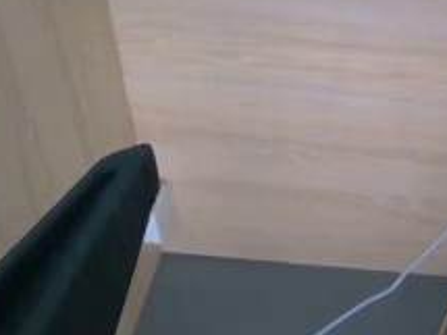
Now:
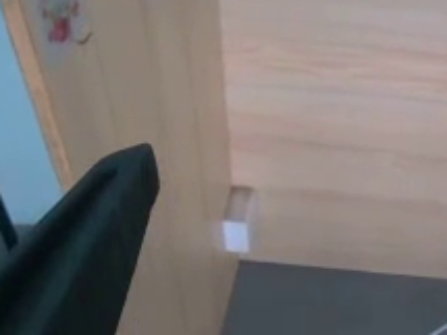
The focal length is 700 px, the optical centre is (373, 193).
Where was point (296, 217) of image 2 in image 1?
[211, 208]
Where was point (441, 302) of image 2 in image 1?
[351, 292]
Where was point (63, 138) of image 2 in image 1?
out of view
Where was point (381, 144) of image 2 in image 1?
[284, 134]
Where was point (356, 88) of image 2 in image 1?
[252, 77]
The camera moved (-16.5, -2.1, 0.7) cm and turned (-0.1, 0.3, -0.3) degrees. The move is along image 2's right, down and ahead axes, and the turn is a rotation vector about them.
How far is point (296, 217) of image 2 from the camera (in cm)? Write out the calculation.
Match in image 1: (211, 208)
Lens distortion: small
Corrected for the turn = (211, 208) rotated by (0.1, -0.3, 0.3) degrees = (207, 206)
Disparity in x = 207 − 296 = -89 px
Pixels from centre = 207 − 373 = -166 px
Depth = (focal length × move right − pixels from centre × move ahead) / disparity = (700 × (-16.5) − (-166) × 0.7) / (-89) = (-11550 − (-116.2)) / (-89) = -11433.8 / (-89) = 128.5 cm
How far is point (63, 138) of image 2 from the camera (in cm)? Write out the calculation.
Match in image 1: out of view, so can't triangulate
Depth ≈ 49.9 cm
